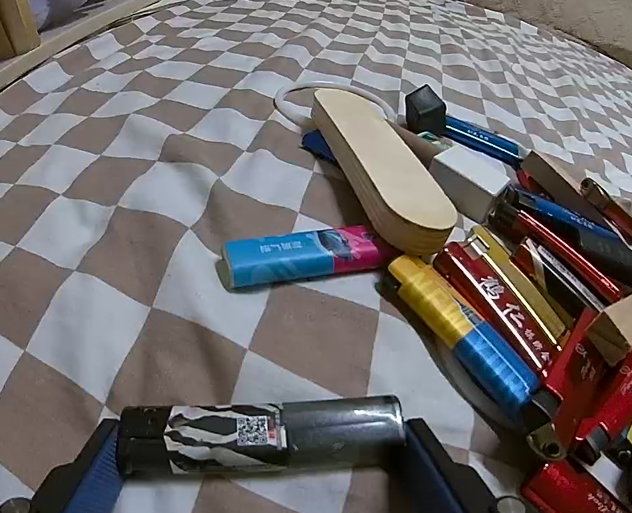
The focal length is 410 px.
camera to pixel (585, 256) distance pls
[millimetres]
178 millimetres
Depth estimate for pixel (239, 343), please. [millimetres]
126 millimetres
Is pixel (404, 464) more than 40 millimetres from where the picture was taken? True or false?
true
